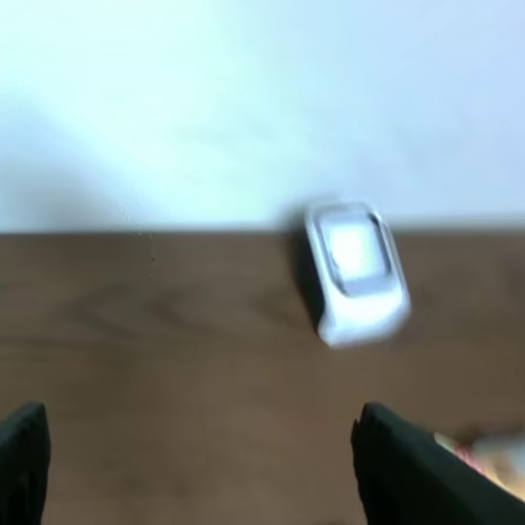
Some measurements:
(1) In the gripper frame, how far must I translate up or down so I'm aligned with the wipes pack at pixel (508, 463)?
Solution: Looks like 26cm down.
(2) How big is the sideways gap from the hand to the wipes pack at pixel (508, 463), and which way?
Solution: 27cm right.
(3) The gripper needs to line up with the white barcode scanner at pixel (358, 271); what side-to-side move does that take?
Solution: 16cm right.
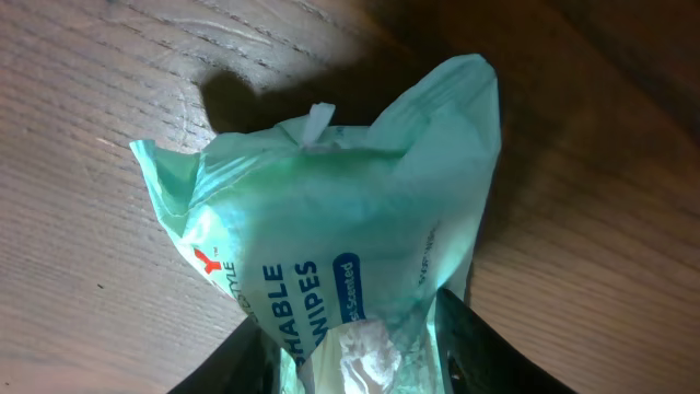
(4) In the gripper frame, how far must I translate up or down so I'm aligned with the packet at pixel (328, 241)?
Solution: Looks like 3cm up.
